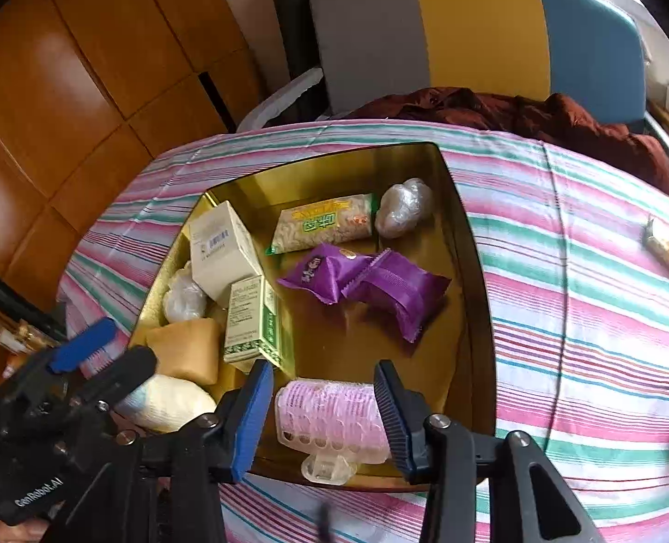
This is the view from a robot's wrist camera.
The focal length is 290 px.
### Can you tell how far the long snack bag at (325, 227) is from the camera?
0.258 m

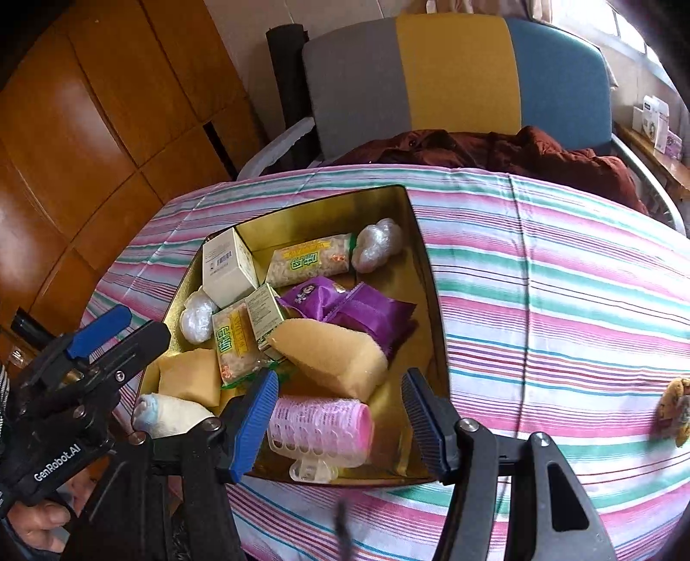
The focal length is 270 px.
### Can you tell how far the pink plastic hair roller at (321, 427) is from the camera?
0.151 m

